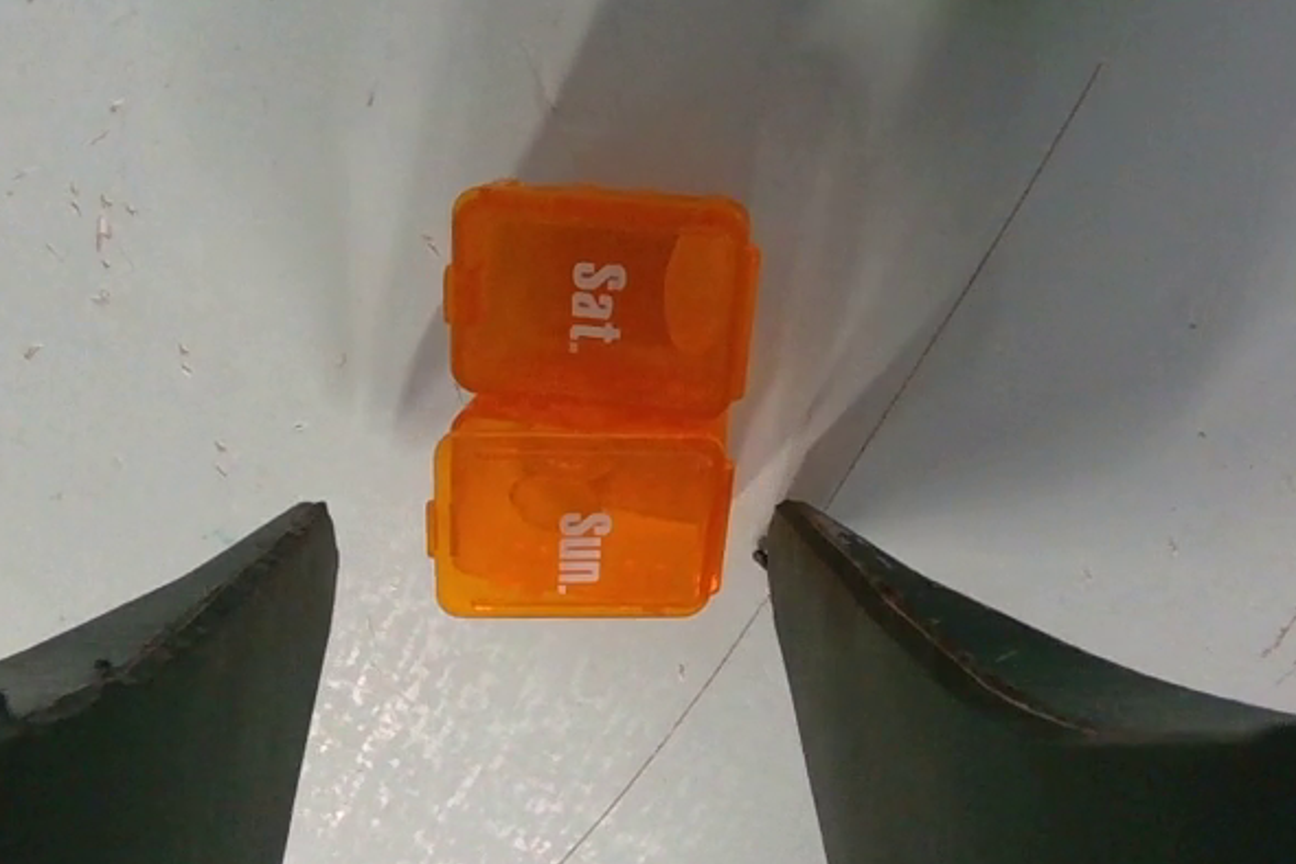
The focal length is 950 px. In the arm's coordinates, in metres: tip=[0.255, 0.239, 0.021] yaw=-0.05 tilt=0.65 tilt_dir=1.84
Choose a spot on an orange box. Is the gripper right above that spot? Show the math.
Orange box: at (597, 277)
Spot straight below the gripper: (552, 522)
Offset right in the picture: about 0.010 m
Offset up in the picture: about 0.042 m
Picture right, in the arm's axes = (cos(yaw), sin(yaw)) = (cos(-0.05), sin(-0.05)) = (0.999, -0.050)
Picture up, in the arm's axes = (-sin(yaw), cos(yaw)) = (0.050, 0.999)
Move = offset right * picture right + offset up * picture up = 0.010 * (0.999, -0.050) + 0.042 * (0.050, 0.999) = (0.012, 0.041) m
New position = tip + move = (0.255, 0.239) + (0.012, 0.041) = (0.267, 0.280) m
Length of the move = sqrt(0.012^2 + 0.041^2) = 0.043 m
Lined up (within 0.02 m)? 0.043 >= 0.02, so no
